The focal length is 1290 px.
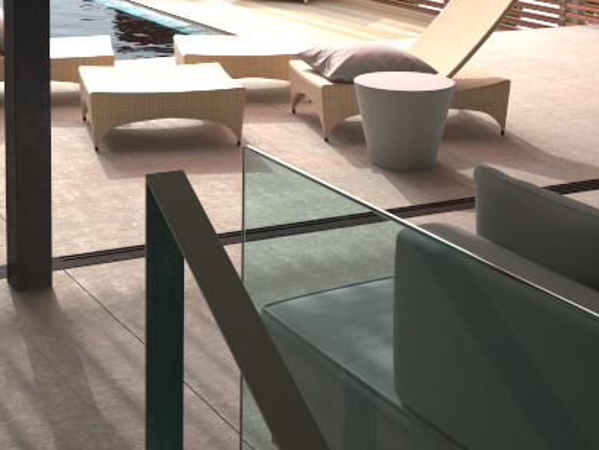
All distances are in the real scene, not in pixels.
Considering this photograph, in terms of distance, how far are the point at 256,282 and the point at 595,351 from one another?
885 mm

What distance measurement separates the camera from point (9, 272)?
14.6 ft

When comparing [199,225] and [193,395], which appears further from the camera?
[193,395]

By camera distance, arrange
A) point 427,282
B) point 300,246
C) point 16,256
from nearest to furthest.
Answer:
point 427,282, point 300,246, point 16,256

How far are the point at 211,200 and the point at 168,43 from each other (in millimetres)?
5896

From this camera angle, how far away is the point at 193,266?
2.04 m

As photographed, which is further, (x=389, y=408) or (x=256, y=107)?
(x=256, y=107)

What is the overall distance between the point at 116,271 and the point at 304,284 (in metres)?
2.49

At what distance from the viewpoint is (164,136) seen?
261 inches

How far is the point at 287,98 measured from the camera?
7.58 metres

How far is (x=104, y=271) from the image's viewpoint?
462 centimetres

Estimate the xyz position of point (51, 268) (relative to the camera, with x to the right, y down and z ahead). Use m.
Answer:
(-0.84, 0.14, 4.43)

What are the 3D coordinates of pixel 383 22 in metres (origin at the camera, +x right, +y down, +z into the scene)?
(0.83, -1.96, 12.55)

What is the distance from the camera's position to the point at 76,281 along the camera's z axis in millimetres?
4513

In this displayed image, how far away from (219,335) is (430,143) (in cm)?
227

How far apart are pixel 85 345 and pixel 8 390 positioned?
0.37 meters

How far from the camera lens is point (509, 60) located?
8939 mm

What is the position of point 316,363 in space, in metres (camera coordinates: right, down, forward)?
(0.03, 0.22, 2.22)

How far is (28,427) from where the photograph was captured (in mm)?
3471

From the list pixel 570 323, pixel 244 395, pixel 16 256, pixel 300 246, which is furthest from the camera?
pixel 16 256

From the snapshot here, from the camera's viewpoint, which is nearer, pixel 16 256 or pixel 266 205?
pixel 266 205

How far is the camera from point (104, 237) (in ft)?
16.5

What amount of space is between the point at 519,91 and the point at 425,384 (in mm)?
6188
